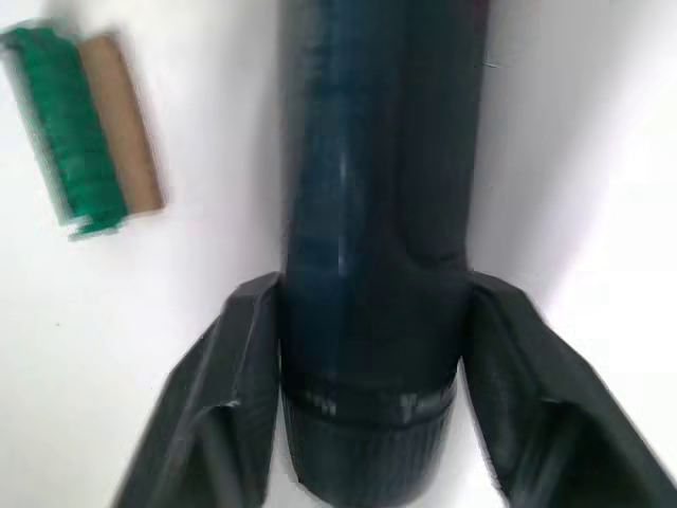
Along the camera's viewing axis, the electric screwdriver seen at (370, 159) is 0.065 metres out.
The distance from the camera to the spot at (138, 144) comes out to 0.103 metres.
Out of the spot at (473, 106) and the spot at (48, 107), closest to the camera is the spot at (473, 106).
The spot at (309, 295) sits 0.073 metres from the camera.
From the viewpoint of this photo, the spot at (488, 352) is 0.073 metres away.
